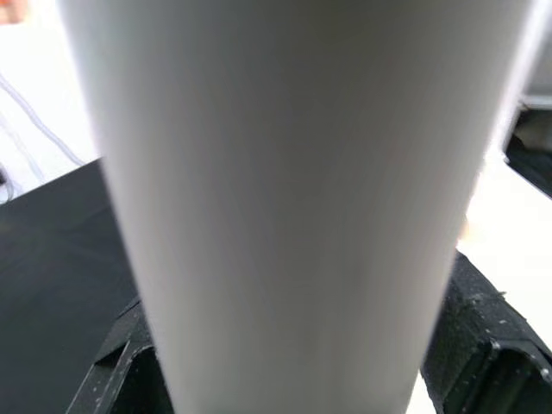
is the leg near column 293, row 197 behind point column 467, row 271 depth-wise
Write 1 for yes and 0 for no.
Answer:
0
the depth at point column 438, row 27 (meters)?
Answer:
The depth is 0.039 m.
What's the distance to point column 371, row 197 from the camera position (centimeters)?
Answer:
Roughly 4.5 cm.
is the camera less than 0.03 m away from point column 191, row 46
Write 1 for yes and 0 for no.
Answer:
0
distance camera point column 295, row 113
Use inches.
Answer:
Roughly 1.6 in.
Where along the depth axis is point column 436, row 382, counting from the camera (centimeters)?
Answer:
It's 6.8 cm away.
